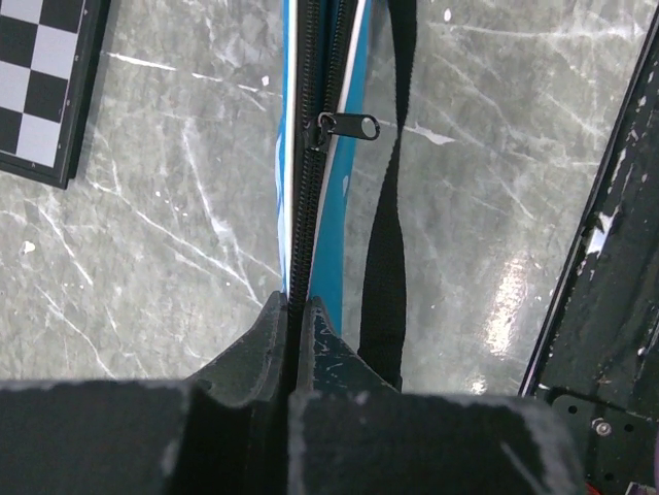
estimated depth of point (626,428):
13in
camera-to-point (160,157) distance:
14in
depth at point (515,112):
13in
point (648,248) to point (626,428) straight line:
5in
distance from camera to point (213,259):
14in
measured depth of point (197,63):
14in
